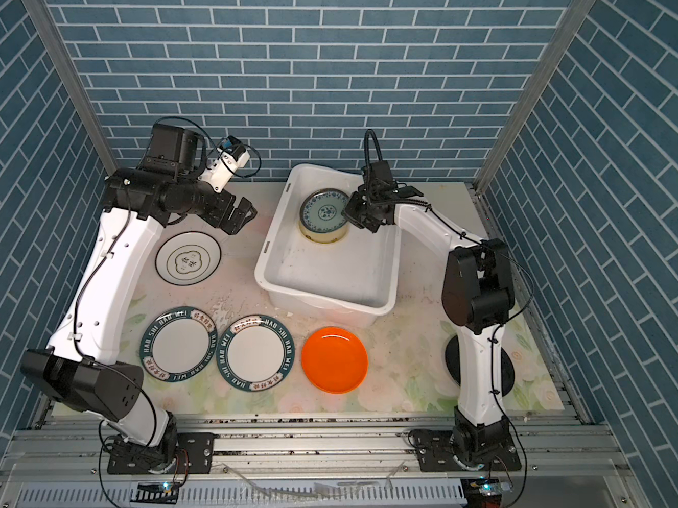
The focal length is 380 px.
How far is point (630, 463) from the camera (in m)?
0.739
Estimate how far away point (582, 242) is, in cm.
84.3
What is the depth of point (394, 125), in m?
1.094
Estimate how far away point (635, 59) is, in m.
0.719
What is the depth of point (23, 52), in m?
0.807
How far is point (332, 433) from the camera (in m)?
0.785
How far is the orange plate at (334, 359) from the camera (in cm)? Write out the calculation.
Endpoints: (301, 359), (367, 359)
Physical size ≈ 15.3 cm
Apparent size = 367 - 301 = 66 px
Depth = focal length * physical size / apparent size = 380 * 15.3 / 66 = 88.1 cm
